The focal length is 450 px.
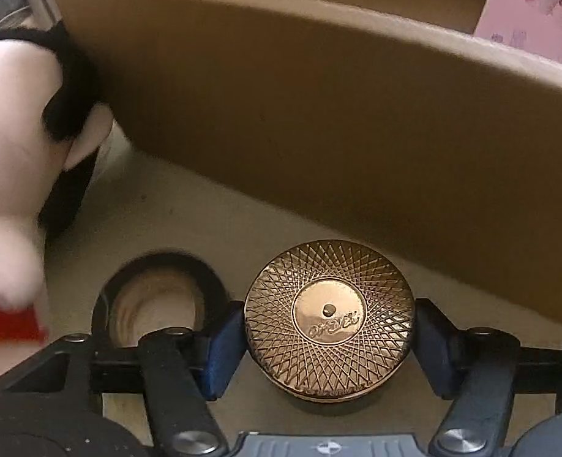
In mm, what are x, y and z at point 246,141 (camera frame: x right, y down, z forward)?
(-15, -38, 197)

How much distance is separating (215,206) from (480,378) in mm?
180

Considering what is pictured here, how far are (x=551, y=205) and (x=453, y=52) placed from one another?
6.1 centimetres

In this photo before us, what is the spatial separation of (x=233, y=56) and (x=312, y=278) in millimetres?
85

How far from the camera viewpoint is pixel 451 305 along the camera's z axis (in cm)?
18.8

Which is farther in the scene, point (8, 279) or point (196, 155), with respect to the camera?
point (196, 155)

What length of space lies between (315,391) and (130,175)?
191mm

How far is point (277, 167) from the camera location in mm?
200

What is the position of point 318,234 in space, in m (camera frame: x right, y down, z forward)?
(0.018, 0.003, 0.218)

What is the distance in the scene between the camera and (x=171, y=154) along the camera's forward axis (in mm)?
251

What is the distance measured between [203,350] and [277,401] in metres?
0.086

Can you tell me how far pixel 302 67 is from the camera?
143 mm

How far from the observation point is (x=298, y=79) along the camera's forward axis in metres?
0.149

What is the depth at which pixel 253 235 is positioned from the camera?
0.734 ft

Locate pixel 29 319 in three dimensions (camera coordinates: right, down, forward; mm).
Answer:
(-105, 39, 166)

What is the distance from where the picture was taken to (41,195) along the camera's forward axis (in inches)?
7.39

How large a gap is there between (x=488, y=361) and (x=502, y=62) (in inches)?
2.90

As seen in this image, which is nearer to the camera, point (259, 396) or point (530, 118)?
point (530, 118)

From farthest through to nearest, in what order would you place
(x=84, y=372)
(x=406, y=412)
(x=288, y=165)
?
(x=288, y=165) > (x=406, y=412) > (x=84, y=372)

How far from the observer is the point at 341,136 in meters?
0.160

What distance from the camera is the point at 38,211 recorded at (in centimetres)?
19.1

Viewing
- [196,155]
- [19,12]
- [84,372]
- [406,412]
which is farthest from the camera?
[19,12]

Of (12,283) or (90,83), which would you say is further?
(90,83)
